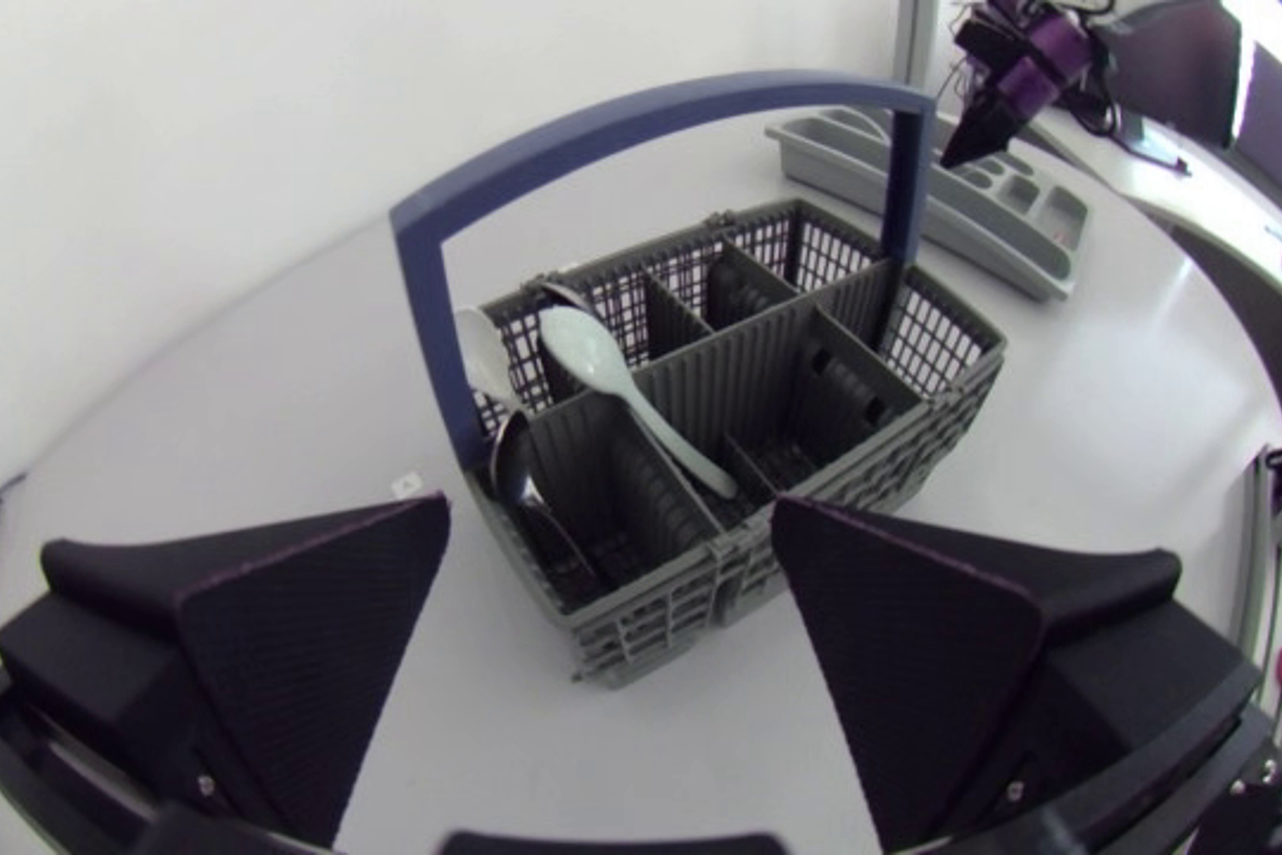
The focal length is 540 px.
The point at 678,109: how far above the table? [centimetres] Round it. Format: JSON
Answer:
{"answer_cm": 21}
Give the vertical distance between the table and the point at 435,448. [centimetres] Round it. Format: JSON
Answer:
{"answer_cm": 0}
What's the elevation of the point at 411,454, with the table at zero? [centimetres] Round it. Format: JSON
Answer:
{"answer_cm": 0}
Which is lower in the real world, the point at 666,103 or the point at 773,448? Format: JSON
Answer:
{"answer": "point at 773,448"}
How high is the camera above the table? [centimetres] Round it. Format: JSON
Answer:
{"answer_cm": 26}
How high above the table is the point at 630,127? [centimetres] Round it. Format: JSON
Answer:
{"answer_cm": 21}
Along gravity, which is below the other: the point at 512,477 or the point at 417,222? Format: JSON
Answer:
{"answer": "point at 512,477"}
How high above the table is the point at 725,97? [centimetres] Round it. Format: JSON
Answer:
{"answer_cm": 22}
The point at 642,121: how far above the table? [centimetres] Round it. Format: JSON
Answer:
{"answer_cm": 21}
